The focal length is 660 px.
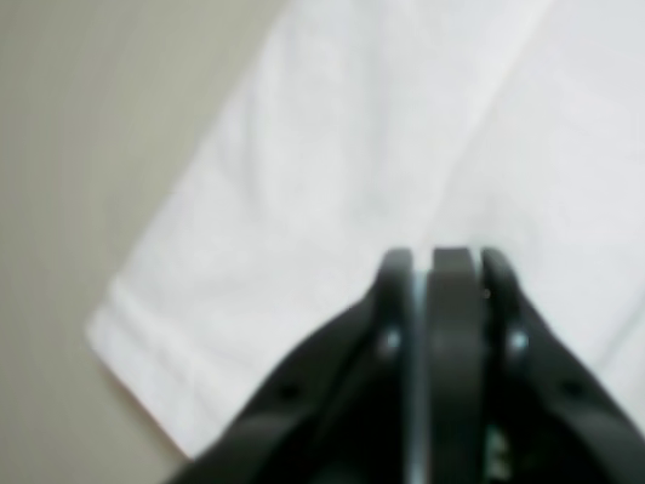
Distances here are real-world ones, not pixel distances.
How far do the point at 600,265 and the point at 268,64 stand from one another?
106 mm

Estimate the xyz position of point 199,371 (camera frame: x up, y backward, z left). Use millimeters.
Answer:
(-40, -205, 36)

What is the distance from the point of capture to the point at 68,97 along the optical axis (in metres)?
0.211

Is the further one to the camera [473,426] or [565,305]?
[565,305]

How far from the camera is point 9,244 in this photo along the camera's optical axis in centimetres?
22.2

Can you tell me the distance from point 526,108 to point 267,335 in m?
0.098

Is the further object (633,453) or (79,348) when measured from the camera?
(79,348)

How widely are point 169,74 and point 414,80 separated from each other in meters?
0.069

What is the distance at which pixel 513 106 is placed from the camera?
17.4cm

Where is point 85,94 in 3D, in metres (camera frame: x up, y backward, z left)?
(0.041, -0.210, 0.066)

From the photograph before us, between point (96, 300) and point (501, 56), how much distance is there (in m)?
0.138

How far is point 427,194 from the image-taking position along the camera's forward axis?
18.4 centimetres

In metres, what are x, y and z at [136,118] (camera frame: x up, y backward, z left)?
(0.034, -0.206, 0.051)

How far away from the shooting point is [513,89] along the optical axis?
0.174 m

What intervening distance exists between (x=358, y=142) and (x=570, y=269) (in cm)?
6.8

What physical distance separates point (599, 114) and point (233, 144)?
0.332 feet

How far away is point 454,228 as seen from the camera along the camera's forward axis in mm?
182

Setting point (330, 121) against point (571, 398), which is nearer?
point (571, 398)

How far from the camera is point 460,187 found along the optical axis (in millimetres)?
180

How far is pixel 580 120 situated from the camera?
168 millimetres

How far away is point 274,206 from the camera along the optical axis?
19.7 centimetres
